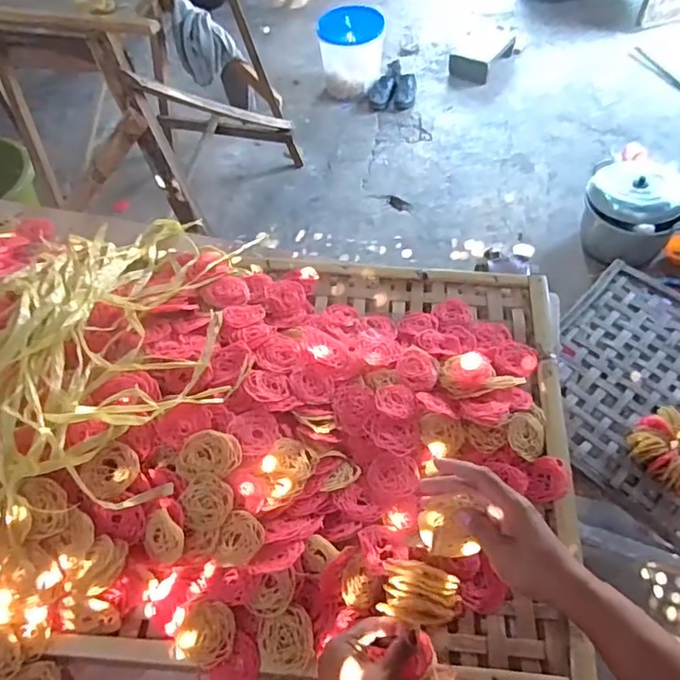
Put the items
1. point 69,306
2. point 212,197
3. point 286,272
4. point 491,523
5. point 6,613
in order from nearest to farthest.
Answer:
point 491,523, point 6,613, point 69,306, point 286,272, point 212,197

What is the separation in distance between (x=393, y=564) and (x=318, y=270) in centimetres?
55.5

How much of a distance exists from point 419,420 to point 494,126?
2.258m

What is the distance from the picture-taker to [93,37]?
122.2cm

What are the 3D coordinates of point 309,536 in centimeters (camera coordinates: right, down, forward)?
(-3.4, 22.1, 60.8)

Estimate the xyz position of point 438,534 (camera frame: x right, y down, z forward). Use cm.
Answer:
(9.3, 18.5, 51.4)

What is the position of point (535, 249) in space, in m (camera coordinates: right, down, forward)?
(0.724, -0.329, 2.091)

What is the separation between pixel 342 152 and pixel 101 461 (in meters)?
2.203

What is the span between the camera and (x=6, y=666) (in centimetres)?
59.0

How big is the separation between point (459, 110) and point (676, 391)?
1908 mm

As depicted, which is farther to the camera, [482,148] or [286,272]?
[482,148]

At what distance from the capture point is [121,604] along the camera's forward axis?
610 mm

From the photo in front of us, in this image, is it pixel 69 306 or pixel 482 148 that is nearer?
pixel 69 306

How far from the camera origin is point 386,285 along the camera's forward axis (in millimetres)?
935

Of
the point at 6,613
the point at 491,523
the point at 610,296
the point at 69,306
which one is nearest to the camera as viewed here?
the point at 491,523

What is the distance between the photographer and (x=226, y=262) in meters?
0.949

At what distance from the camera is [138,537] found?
0.622 m

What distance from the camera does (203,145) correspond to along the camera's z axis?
2396 mm

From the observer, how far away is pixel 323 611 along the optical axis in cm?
60.9

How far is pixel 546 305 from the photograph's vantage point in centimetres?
89.0

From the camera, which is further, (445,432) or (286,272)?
(286,272)

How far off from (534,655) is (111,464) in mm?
522

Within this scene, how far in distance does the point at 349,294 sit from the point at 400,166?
1682mm
